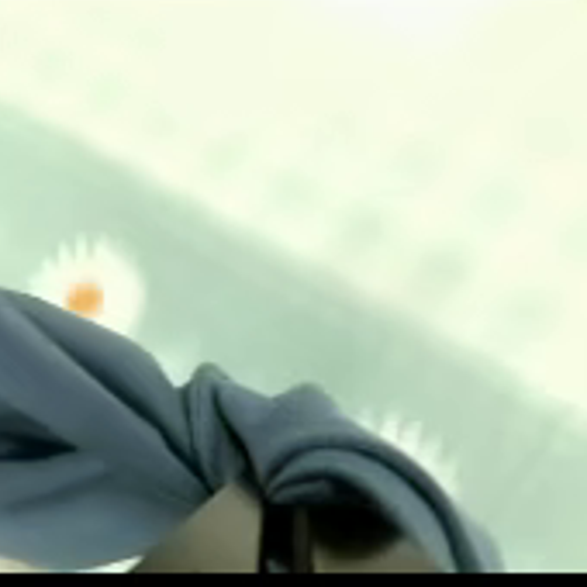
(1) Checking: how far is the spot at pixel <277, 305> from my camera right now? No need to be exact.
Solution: 26 inches
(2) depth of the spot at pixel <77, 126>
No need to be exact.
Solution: 30 inches
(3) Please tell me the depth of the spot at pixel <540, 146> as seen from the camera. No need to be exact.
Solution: 26 inches
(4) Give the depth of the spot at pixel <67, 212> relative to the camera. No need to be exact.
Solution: 29 inches
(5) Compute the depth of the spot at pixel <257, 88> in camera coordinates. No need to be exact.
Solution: 29 inches
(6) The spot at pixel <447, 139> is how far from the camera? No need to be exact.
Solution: 27 inches
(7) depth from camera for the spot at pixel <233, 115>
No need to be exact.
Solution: 29 inches
